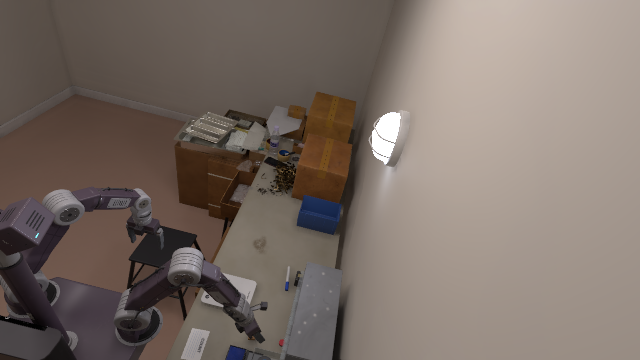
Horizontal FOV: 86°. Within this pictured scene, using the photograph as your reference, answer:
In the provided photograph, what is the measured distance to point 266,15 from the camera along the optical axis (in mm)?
3074

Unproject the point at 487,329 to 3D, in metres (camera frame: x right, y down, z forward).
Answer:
(0.206, 0.184, 0.424)

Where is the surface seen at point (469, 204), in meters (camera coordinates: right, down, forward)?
(0.242, 0.040, 0.557)

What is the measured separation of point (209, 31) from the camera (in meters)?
3.24

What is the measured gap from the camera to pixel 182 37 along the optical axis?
10.877 feet

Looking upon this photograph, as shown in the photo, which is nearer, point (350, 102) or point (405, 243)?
point (405, 243)

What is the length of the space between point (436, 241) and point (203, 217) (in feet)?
8.41

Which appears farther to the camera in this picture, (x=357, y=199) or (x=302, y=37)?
(x=302, y=37)

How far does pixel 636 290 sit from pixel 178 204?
3076 millimetres

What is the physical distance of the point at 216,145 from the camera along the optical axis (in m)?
2.58

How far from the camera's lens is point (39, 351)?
864 millimetres

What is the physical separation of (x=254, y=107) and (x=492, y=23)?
321.9 cm

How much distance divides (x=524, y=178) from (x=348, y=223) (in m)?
1.70

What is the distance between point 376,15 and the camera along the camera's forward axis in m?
2.94

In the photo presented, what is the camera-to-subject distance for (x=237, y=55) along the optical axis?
3343 mm

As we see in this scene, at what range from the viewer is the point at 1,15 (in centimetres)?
288.8

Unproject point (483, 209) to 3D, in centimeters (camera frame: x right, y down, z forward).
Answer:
(24.1, 4.4, 50.8)

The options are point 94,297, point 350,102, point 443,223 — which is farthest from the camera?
point 350,102

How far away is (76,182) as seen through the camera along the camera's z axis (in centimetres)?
292.5

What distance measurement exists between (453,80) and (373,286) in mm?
635

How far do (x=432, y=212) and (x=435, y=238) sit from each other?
7.0 centimetres

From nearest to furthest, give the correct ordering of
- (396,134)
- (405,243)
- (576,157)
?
1. (576,157)
2. (405,243)
3. (396,134)

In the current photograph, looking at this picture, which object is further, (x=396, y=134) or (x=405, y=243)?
(x=396, y=134)
